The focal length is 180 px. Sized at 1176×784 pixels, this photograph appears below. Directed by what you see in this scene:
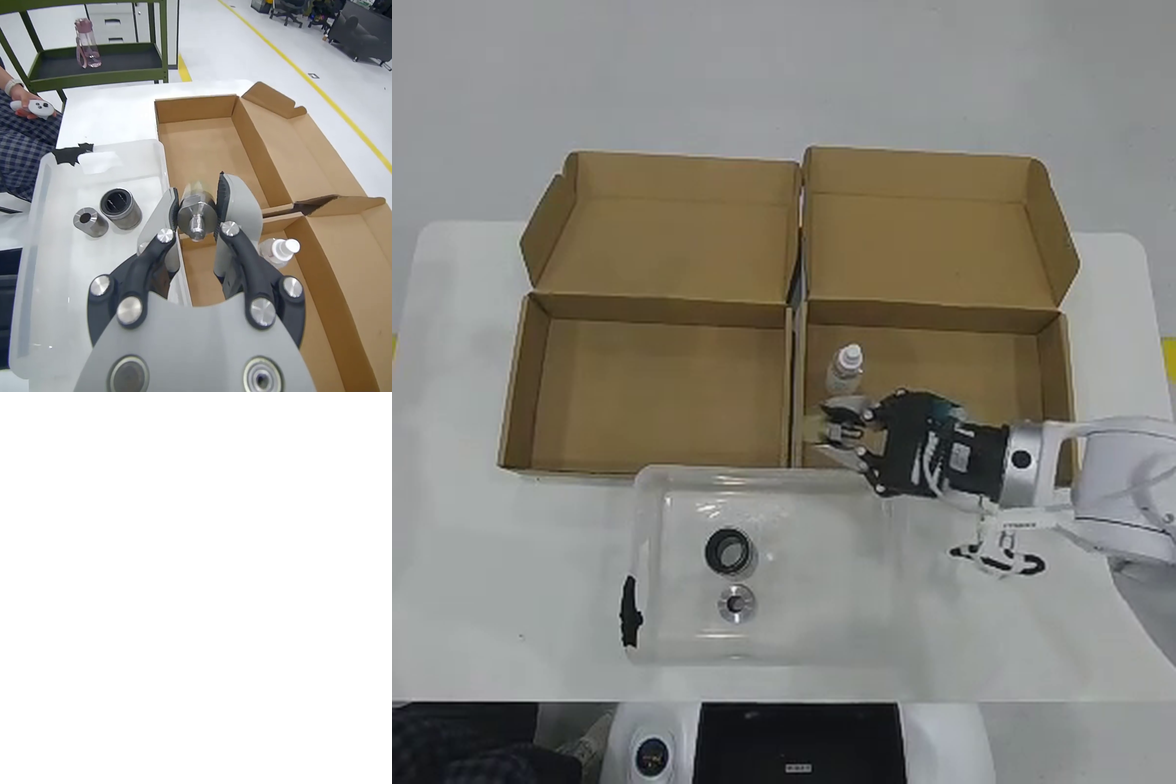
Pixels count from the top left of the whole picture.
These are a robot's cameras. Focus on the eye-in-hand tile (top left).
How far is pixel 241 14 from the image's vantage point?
2888 millimetres

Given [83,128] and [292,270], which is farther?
[83,128]

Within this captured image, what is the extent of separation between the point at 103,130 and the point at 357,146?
1.935m

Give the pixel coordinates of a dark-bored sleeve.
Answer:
[121, 208]

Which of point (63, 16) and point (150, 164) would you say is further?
point (63, 16)

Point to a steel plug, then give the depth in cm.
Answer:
(89,222), 29.1 cm

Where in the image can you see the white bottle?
(279,251)

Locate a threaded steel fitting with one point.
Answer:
(197,216)

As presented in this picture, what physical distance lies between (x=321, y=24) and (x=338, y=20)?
69.7 cm

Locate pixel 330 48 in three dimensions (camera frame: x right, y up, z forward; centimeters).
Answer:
(229.3, 252.2, 260.3)

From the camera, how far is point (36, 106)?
1.780 feet

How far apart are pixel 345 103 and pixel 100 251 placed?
256.9cm

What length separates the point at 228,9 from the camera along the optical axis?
9.725 feet

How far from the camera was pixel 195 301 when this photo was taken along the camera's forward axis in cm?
28.4

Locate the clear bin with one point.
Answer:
[31, 238]

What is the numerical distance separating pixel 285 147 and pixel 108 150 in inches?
14.57

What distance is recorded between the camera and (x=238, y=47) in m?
2.147

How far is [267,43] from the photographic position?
231.0 centimetres

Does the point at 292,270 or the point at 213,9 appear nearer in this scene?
the point at 292,270

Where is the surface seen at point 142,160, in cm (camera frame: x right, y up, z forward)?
(-10.6, 6.9, 34.5)

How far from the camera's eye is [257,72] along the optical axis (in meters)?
1.864

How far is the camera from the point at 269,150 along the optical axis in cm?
35.4
